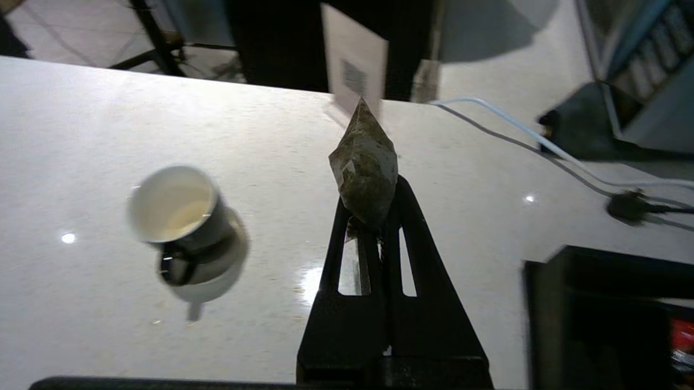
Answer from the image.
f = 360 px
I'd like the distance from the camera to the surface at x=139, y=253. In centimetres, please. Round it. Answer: Approx. 43 cm.
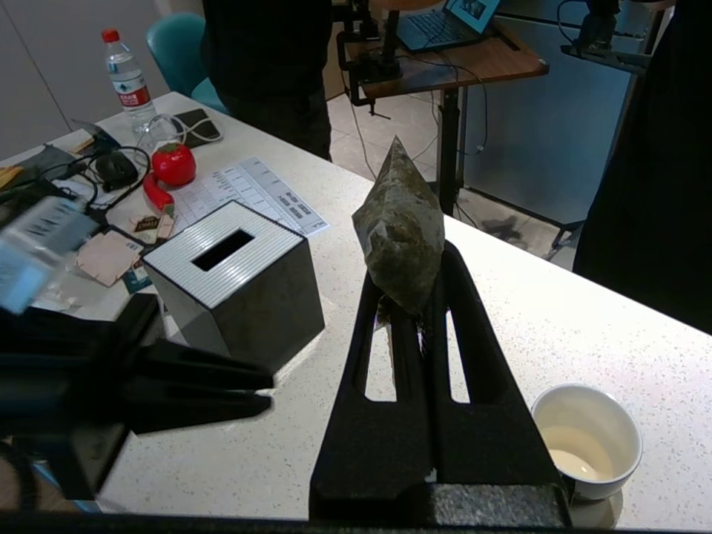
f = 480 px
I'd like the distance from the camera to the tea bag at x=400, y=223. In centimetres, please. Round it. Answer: Approx. 10 cm.
